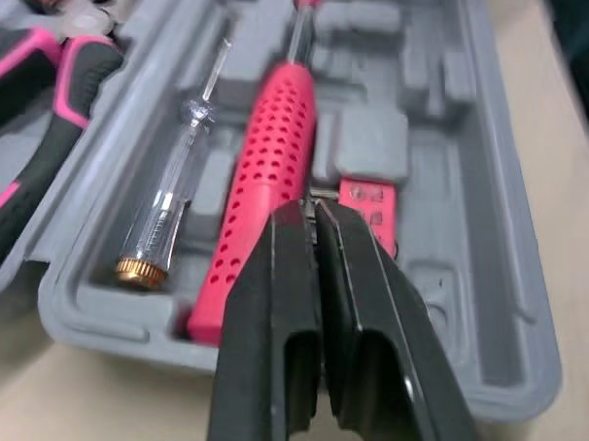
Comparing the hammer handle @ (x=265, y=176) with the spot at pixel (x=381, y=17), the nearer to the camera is the hammer handle @ (x=265, y=176).
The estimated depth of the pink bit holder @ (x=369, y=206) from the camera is 0.108 m.
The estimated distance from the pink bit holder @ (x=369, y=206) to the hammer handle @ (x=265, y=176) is 0.031 m.
